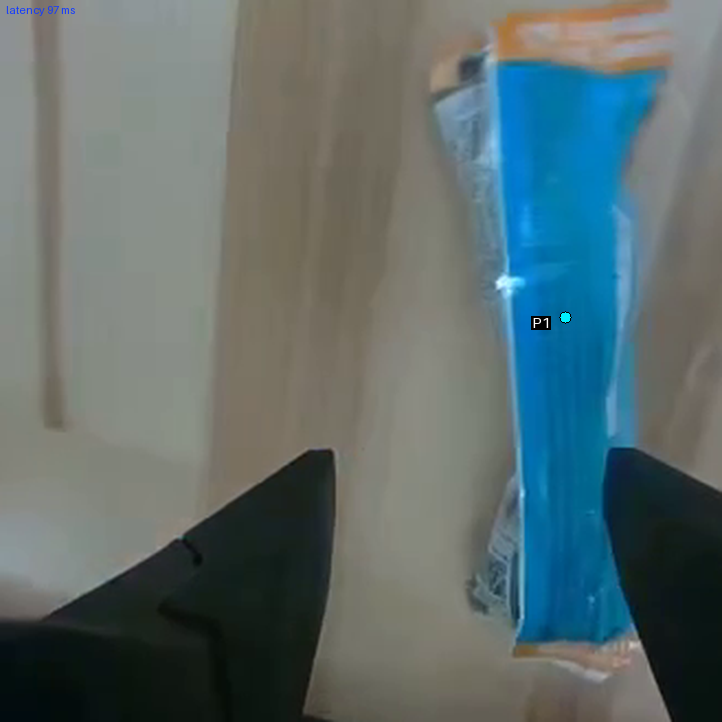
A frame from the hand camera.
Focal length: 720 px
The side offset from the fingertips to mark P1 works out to 1.8 cm to the right.
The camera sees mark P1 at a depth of 12.5 cm.
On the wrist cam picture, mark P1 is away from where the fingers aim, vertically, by 1.8 cm up.
